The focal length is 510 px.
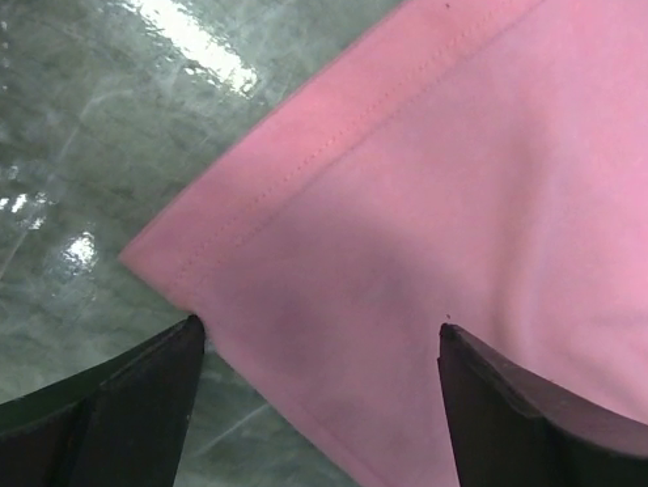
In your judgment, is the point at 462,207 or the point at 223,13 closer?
the point at 223,13

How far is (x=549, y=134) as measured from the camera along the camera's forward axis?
16.4 cm

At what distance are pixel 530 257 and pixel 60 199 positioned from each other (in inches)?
5.71

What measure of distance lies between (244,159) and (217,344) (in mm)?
56

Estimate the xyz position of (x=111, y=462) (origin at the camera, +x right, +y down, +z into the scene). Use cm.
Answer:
(-3.9, 4.0, 9.3)

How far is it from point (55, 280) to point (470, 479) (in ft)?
0.39

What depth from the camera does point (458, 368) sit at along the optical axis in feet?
0.41

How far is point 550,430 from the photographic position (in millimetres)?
72

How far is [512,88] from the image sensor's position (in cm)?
15.9

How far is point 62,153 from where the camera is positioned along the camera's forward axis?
0.448 ft

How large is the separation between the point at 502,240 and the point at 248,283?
0.08 meters

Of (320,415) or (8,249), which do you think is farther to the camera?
(320,415)

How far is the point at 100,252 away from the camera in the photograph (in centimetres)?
14.3

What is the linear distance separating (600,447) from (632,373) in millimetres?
159

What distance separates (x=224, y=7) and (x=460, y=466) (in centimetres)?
13.2

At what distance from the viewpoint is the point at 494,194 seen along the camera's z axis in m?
0.16

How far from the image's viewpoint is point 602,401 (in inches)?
7.52

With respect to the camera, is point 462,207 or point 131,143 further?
point 462,207

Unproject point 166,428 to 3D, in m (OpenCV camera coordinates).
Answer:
(-0.038, 0.044, 0.121)

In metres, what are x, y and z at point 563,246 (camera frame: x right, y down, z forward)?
(0.082, 0.001, 0.174)

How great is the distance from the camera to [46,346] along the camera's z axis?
0.14 meters
